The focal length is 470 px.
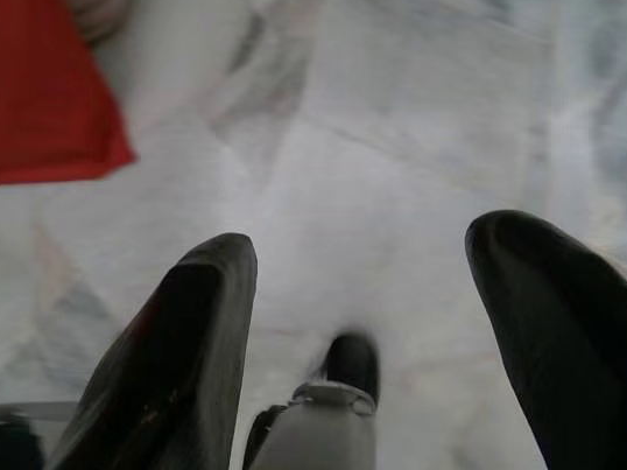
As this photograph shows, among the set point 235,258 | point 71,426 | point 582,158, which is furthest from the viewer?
point 582,158

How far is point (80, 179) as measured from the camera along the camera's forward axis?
68.1cm

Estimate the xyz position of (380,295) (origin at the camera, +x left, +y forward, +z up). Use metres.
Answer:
(-0.090, 0.651, -0.082)

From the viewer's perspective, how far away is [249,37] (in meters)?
0.664

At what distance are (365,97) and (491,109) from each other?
17.2cm

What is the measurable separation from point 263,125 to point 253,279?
0.576 m

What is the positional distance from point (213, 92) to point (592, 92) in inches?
20.50

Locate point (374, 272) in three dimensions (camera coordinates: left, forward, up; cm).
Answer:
(-8.2, 65.1, -5.0)

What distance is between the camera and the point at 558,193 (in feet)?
2.113

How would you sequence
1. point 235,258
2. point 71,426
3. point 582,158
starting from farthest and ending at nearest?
point 582,158 → point 235,258 → point 71,426

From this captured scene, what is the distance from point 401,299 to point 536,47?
38.9 centimetres

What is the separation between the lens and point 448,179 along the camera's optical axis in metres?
0.647

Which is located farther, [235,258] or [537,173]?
[537,173]

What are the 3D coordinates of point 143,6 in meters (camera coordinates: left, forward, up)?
(0.275, 0.727, 0.370)

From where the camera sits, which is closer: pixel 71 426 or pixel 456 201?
pixel 71 426

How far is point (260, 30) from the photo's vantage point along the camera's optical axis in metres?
0.662

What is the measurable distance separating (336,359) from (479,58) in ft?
1.483

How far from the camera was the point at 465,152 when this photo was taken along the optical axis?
64.6 centimetres

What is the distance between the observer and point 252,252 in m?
0.100

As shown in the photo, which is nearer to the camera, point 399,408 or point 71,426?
point 71,426

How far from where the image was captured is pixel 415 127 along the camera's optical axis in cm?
64.6

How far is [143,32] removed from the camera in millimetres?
715

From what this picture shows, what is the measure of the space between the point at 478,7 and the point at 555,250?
0.671 metres
